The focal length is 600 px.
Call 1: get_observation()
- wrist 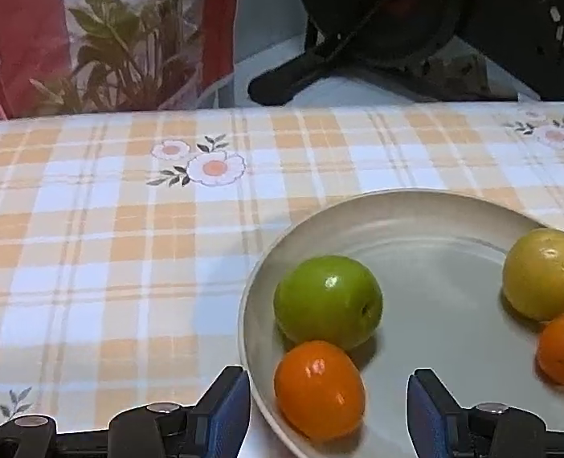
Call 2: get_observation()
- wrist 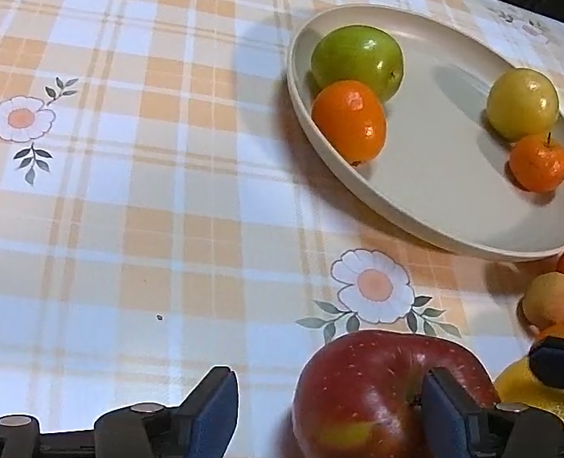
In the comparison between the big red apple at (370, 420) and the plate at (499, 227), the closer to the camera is the big red apple.
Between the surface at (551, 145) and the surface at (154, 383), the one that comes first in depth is the surface at (154, 383).
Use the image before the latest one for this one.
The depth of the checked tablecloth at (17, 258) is 12.8 inches.
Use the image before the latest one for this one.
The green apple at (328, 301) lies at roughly 10.0 inches from the camera.
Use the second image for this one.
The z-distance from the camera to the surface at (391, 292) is 10.3 inches.
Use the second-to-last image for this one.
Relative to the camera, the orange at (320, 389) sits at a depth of 9.1 inches.
